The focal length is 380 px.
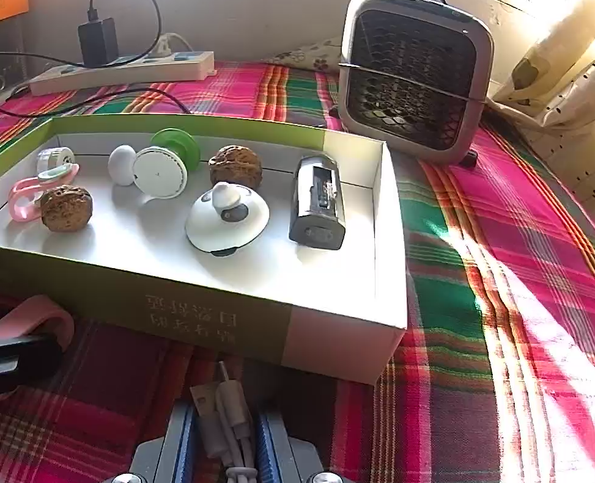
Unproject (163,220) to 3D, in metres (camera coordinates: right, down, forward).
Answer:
(-0.071, -0.013, 0.195)

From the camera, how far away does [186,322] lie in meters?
0.127

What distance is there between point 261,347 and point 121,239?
102mm

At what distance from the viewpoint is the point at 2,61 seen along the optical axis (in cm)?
45.3

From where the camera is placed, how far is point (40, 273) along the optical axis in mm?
123

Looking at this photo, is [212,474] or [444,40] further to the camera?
[444,40]

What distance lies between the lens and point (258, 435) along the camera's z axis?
0.328 feet

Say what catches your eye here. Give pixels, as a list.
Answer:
- coiled white USB cable (233,457)

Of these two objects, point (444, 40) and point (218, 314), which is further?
point (444, 40)

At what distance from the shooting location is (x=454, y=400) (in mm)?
135

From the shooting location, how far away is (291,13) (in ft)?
1.674

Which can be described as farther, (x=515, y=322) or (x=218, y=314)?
(x=515, y=322)

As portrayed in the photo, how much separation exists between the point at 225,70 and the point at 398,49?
28.9 centimetres

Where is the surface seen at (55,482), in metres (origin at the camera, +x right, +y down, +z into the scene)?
(-0.078, 0.078, 0.086)

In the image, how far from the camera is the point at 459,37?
0.228 metres

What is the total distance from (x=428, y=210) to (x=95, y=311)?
8.09 inches

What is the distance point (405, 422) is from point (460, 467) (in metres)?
0.030

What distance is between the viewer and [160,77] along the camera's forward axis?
416 millimetres
